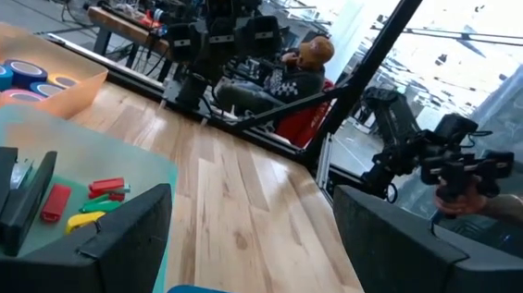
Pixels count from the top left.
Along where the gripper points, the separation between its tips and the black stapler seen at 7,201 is 12.4 centimetres.
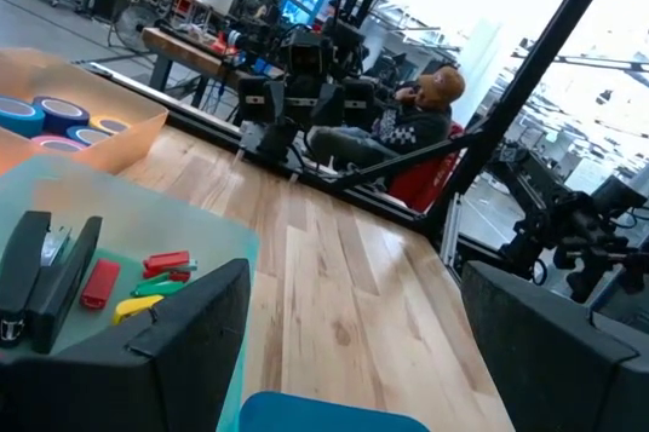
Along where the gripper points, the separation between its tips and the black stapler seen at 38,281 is 12.4 centimetres.
